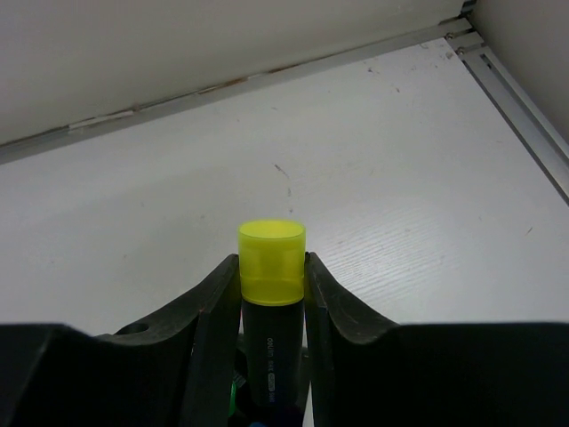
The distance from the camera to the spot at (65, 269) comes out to 34.8cm.
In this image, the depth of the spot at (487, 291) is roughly 31.5cm.
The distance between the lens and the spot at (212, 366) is 7.8cm.
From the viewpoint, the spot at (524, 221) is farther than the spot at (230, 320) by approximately 23.7cm.
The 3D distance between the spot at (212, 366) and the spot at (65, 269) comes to 33.9cm.
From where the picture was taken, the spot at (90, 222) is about 36.8cm away.
